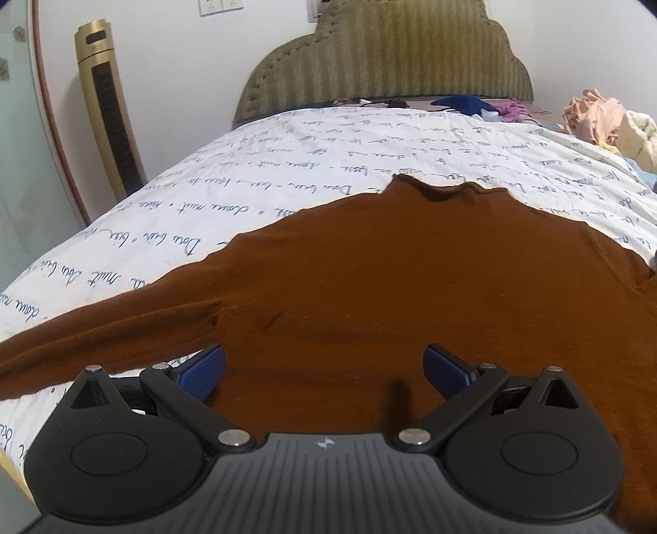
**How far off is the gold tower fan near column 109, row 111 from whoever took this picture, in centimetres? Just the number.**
68.3

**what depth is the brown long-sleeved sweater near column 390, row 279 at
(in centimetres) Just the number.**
23.9

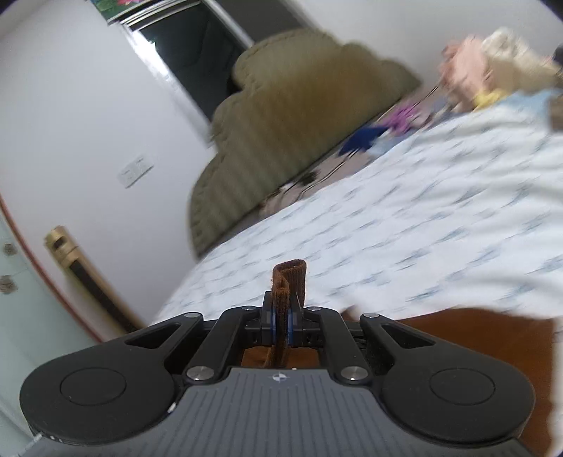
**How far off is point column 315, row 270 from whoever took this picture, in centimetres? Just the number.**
41.5

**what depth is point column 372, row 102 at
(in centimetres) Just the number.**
150.8

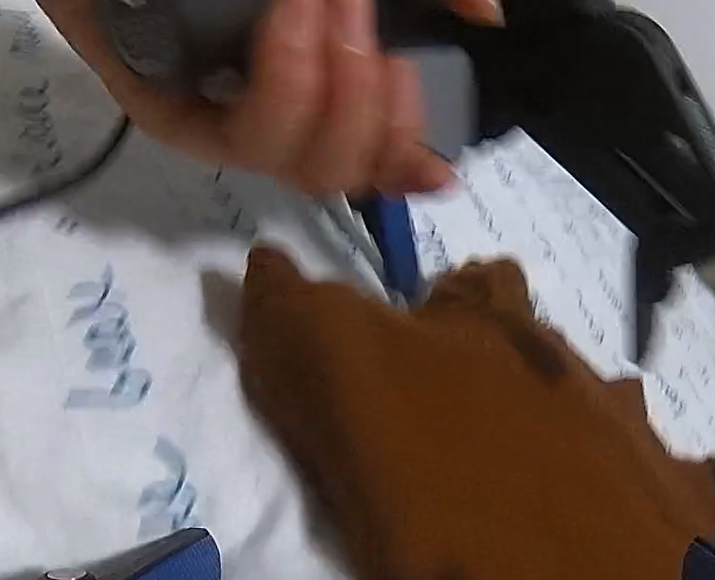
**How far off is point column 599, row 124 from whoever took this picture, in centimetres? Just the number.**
19.3

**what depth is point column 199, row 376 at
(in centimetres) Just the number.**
18.2

